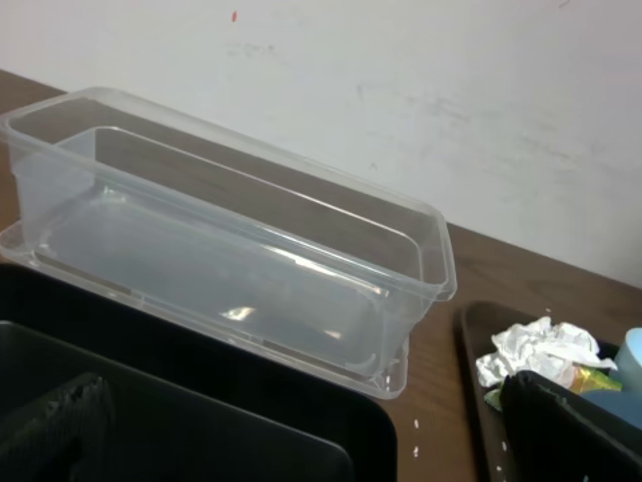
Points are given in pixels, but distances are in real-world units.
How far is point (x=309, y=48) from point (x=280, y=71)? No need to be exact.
around 5 centimetres
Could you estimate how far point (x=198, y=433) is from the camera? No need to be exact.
around 25 centimetres
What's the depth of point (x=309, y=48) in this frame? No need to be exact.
around 53 centimetres
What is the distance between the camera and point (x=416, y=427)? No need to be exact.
around 31 centimetres
